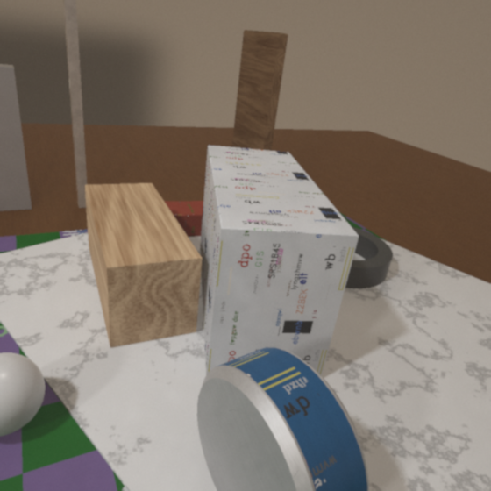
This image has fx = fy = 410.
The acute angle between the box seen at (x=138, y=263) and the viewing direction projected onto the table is 27 deg.
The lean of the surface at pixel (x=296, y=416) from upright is 68 deg.
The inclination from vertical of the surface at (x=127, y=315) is 0 deg.
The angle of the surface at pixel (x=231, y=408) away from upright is 0 deg.
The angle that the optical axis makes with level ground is 26 deg.
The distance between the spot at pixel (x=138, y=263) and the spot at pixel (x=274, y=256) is 9.3 cm.
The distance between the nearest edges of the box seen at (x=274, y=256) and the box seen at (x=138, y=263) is 0.6 cm.
